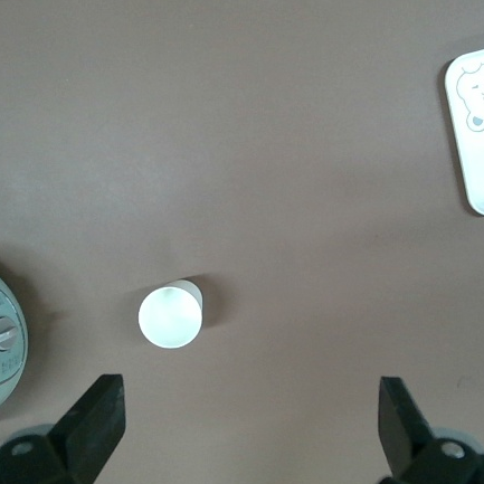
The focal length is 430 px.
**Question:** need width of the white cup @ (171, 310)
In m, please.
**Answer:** 0.075 meters.

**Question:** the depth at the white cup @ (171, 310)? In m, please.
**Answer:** 0.518 meters.

